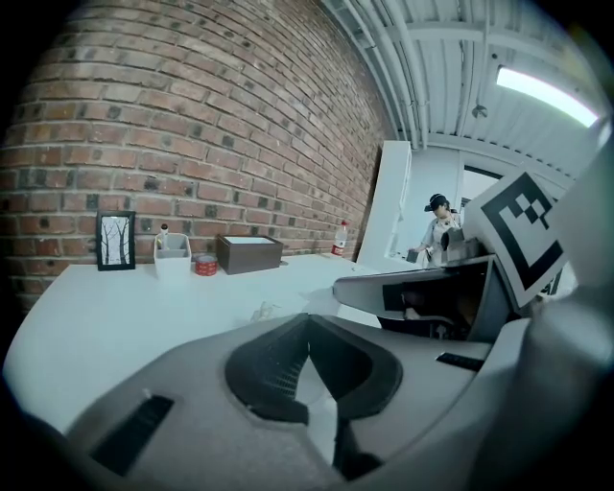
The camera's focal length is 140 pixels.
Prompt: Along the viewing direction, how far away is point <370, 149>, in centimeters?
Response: Approximately 112.3cm.

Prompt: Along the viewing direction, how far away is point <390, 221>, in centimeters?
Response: Approximately 118.4cm.

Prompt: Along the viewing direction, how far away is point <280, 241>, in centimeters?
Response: Approximately 67.3cm.

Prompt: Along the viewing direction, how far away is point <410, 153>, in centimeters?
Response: Approximately 113.3cm.

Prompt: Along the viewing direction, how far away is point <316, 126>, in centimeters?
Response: Approximately 60.8cm.

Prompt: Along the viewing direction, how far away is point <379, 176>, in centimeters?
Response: Approximately 121.7cm.

